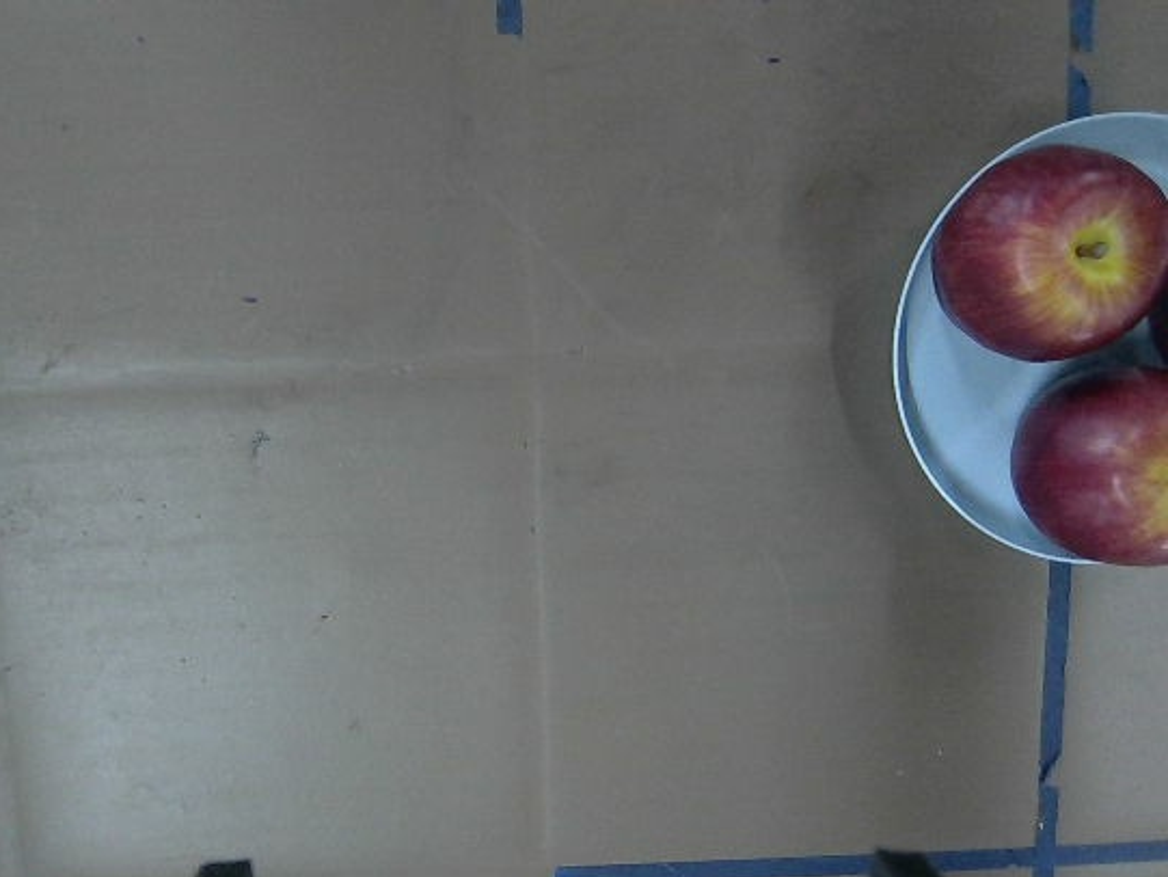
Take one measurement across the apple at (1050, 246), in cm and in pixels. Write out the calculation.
Real span: about 7.7 cm
Edge pixels: (1050, 145), (1050, 359)
Span in pixels = 359 - 145 = 214 px
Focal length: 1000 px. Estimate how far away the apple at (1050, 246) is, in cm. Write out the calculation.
Depth = focal length * real span / span in pixels = 1000 * 7.7 / 214 = 36.0 cm
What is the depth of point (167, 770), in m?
0.453
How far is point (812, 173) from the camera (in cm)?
41.9
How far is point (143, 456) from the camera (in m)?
0.434
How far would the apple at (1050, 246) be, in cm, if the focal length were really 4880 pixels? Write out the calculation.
Depth = focal length * real span / span in pixels = 4880 * 7.7 / 214 = 175.6 cm
